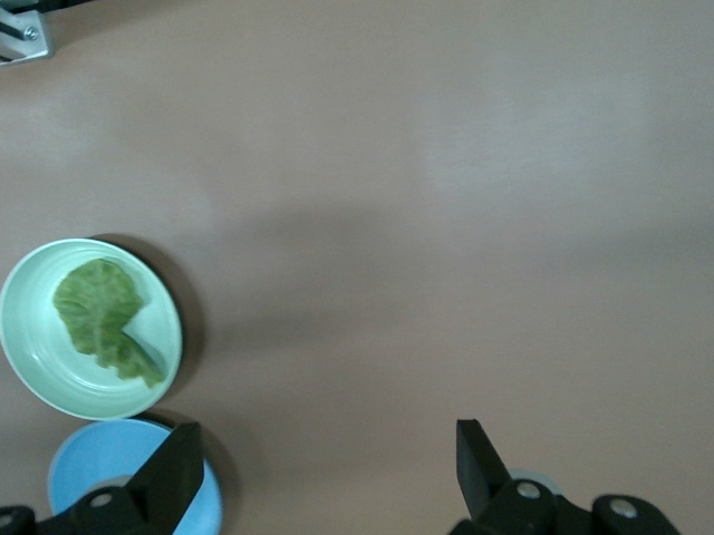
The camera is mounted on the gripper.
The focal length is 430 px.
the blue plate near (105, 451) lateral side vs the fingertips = left
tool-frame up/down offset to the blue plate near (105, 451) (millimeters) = down 183
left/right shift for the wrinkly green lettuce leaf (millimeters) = left 263
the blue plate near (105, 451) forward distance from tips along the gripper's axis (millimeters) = 303
